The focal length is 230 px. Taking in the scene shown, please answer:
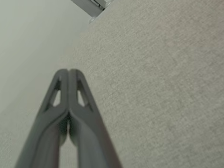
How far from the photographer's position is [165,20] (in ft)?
0.852

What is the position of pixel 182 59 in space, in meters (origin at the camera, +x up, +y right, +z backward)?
(0.022, 0.062, -0.218)

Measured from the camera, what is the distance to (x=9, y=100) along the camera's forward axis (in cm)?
90.7

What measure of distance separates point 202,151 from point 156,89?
6.6 cm

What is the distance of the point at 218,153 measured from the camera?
0.544 feet

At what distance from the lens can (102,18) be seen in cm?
39.5

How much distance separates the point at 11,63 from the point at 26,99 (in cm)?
39.8

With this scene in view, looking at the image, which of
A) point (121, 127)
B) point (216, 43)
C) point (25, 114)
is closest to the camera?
point (216, 43)

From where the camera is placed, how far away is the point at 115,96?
0.253 meters

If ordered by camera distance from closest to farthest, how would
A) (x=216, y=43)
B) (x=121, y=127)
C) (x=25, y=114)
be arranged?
(x=216, y=43) → (x=121, y=127) → (x=25, y=114)

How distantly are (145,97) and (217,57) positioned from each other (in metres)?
0.067

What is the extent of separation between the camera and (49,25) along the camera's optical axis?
703 mm

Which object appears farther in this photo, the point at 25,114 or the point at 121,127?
the point at 25,114

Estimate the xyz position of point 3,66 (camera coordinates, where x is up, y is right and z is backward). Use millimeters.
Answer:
(63, -389, -785)

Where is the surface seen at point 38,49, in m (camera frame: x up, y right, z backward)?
(0.117, -0.249, -0.757)

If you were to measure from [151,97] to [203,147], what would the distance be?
0.204 feet

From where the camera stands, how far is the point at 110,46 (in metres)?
0.312

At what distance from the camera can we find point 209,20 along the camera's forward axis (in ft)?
0.718

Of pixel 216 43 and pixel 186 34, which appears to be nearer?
pixel 216 43

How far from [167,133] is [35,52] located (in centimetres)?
66.1

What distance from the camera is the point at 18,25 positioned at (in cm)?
68.6

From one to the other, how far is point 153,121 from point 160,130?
0.40 inches
